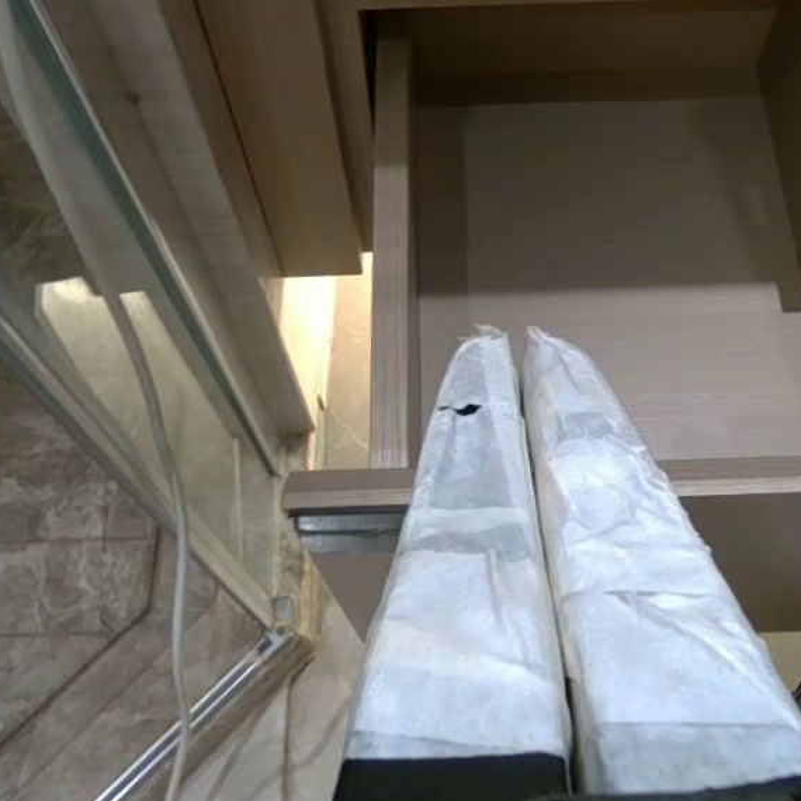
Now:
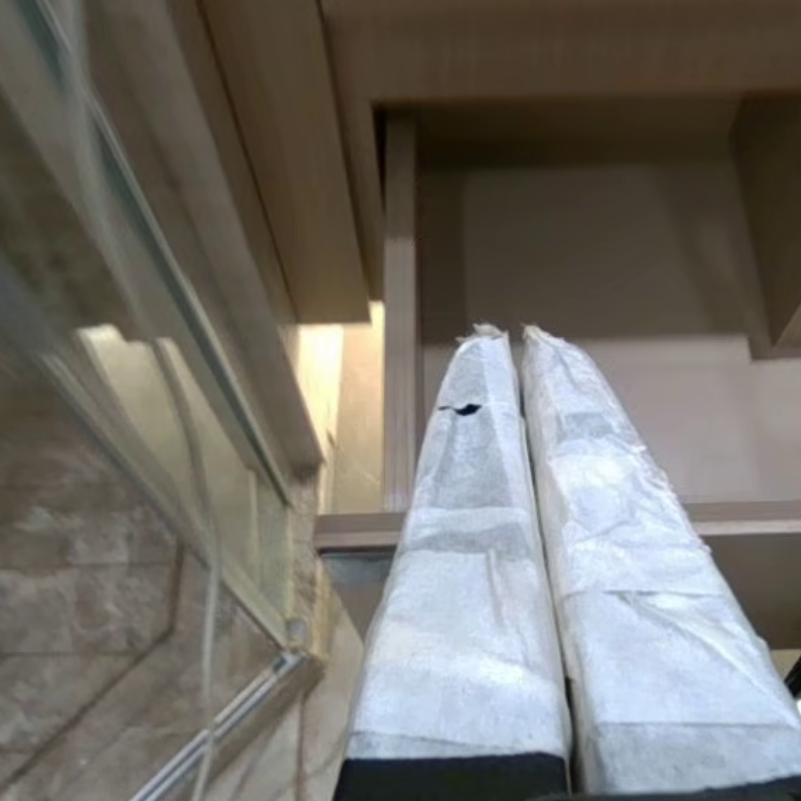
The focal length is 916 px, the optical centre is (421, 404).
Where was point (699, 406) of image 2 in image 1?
[725, 361]
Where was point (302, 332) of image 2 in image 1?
[287, 285]
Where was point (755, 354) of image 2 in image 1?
[786, 306]
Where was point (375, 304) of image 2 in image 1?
[366, 252]
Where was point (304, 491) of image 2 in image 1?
[292, 460]
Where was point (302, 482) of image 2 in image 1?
[290, 451]
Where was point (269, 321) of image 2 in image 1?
[247, 267]
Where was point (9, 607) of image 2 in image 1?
out of view
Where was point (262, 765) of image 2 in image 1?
[246, 753]
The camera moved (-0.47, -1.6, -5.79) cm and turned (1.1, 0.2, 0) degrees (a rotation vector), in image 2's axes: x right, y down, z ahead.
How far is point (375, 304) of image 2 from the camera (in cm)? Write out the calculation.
Same point in image 1: (366, 252)
Lens distortion: small
With the camera's turn undone = (366, 252) rotated by (-1.1, -0.2, 0) degrees = (363, 270)
Parallax in y = 270 - 304 = -34 px
Pixels from centre = 270 - 404 = -134 px
Depth = (focal length * move down - pixels from centre * move ahead) / parallax = (916 * (-1.6) - (-134) * (-5.79)) / (-34) = (-1465.6 - 775.86) / (-34) = -2241.46 / (-34) = 65.9 cm
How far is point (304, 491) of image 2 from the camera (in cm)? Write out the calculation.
Same point in image 1: (292, 460)
Lens distortion: small
With the camera's turn undone = (292, 460) rotated by (-1.1, -0.2, 0) degrees = (289, 478)
Parallax in x = 289 - 304 = -15 px
Pixels from centre = 289 - 421 = -132 px
Depth = (focal length * move right - pixels from centre * move ahead) / parallax = (916 * (-0.47) - (-132) * (-5.79)) / (-15) = (-430.52 - 764.28) / (-15) = -1194.8 / (-15) = 79.7 cm
